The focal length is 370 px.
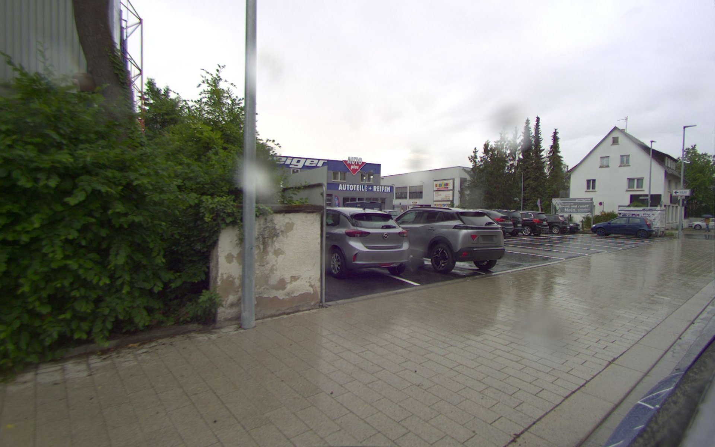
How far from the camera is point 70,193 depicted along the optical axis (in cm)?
323

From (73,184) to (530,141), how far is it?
5913 centimetres

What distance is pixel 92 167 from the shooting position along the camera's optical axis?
3353mm

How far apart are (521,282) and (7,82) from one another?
8544mm

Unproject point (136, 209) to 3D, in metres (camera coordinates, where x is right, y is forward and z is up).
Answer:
(-2.12, 3.62, 0.09)

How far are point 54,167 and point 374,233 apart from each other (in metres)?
5.29

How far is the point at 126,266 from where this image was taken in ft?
12.0

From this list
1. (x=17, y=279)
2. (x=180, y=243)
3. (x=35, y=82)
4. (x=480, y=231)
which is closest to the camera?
(x=17, y=279)

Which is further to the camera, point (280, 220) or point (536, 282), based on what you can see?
point (536, 282)

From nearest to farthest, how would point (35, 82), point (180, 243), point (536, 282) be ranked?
point (35, 82), point (180, 243), point (536, 282)

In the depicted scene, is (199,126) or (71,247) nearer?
(71,247)

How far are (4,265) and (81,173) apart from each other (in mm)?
932

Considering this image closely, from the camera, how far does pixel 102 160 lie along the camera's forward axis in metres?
3.48

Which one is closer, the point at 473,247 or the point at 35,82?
the point at 35,82

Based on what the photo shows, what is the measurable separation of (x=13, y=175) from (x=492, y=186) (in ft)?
196

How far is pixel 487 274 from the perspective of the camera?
8.97 m

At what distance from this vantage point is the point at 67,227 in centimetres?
320

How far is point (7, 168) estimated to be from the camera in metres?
2.96

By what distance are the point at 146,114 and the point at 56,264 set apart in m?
1.71

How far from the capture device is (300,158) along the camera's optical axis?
54432 millimetres

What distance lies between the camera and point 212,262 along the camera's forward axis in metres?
4.54

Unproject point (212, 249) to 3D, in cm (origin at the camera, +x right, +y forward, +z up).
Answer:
(-172, 454, -36)

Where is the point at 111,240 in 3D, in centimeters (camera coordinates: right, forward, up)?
(-234, 358, -19)
